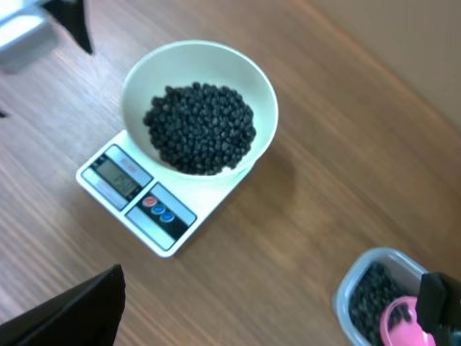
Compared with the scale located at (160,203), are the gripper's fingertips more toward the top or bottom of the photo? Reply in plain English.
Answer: The gripper's fingertips are closer to the bottom edge than the scale located at (160,203).
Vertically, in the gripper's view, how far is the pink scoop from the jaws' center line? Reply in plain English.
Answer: In the wrist camera image, the vertical offset of the pink scoop from the gripper's pointing line is 26.8 cm down.
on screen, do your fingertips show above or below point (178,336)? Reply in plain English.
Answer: The fingertips appear above point (178,336) in the camera image.
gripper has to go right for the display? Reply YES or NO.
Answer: NO.
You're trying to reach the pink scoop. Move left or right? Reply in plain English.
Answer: In this image, the pink scoop sits on the gripper's right.
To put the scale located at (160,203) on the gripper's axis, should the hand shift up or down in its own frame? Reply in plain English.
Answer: To aim directly at the scale located at (160,203), the end effector must shift, in its own frame, down.
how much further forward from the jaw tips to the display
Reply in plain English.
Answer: The display lies ahead of the gripper tips, along the gripper axis, by 26.7 cm.
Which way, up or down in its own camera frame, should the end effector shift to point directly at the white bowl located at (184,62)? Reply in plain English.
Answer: To point straight at the white bowl, the robot's hand shifts in its camera picture up.
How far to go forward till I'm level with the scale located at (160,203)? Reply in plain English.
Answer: Depth-wise, along the approach, the scale lies in front of the fingers by 25.2 cm.
